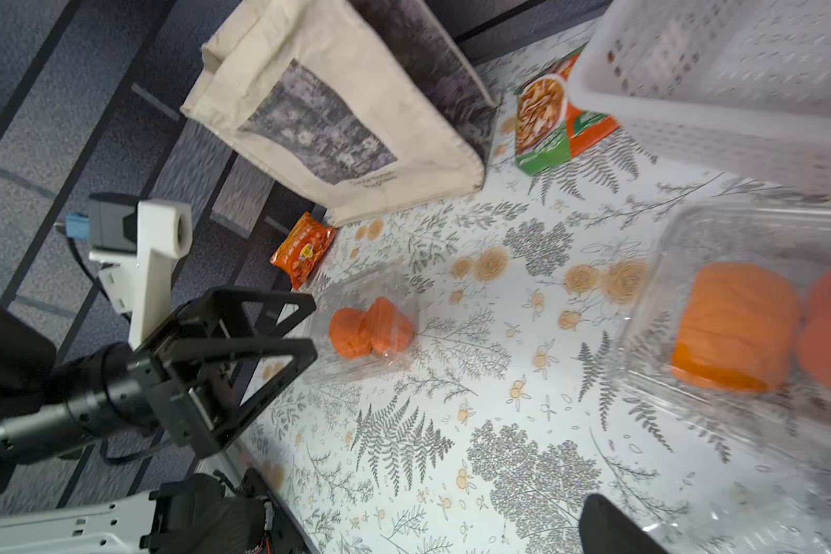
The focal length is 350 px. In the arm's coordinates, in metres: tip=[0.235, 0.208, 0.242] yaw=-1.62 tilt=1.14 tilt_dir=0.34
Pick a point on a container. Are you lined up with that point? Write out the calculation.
Container: pixel (739, 85)
Where the gripper would land, going straight down: (618, 531)
Gap right in the picture: about 0.178 m
Gap up in the picture: about 0.306 m
Picture right, in the arm's axes = (cos(yaw), sin(yaw)) = (cos(-1.62), sin(-1.62)) = (-0.049, -0.999)
Picture up, in the arm's axes = (-sin(yaw), cos(yaw)) = (0.999, -0.049)
Move = gap right * picture right + gap up * picture up = 0.178 * (-0.049, -0.999) + 0.306 * (0.999, -0.049) = (0.297, -0.193) m
Goal = tip + move = (0.235, 0.208) + (0.297, -0.193) = (0.532, 0.015) m
Length of the move = sqrt(0.297^2 + (-0.193)^2) = 0.354 m
Lined up (within 0.02 m)? 0.354 >= 0.02, so no
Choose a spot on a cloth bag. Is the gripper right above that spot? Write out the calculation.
Cloth bag: pixel (342, 92)
Where the gripper would land, going straight down: (618, 531)
Gap right in the picture: about -0.138 m
Gap up in the picture: about 0.408 m
Picture right, in the arm's axes = (cos(yaw), sin(yaw)) = (cos(-1.62), sin(-1.62)) = (-0.049, -0.999)
Picture up, in the arm's axes = (-sin(yaw), cos(yaw)) = (0.999, -0.049)
Move = gap right * picture right + gap up * picture up = -0.138 * (-0.049, -0.999) + 0.408 * (0.999, -0.049) = (0.414, 0.118) m
Goal = tip + move = (0.235, 0.208) + (0.414, 0.118) = (0.649, 0.326) m
Length of the move = sqrt(0.414^2 + 0.118^2) = 0.430 m
Lined up (within 0.02 m)? 0.430 >= 0.02, so no
